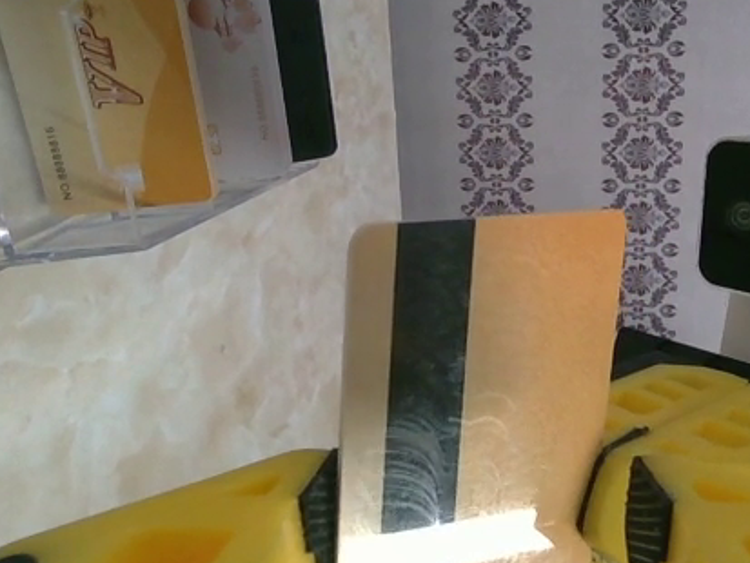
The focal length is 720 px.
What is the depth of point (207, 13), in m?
0.245
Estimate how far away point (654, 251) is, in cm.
64.8
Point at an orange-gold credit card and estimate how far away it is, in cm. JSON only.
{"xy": [97, 46], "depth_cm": 22.4}
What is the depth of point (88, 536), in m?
0.068
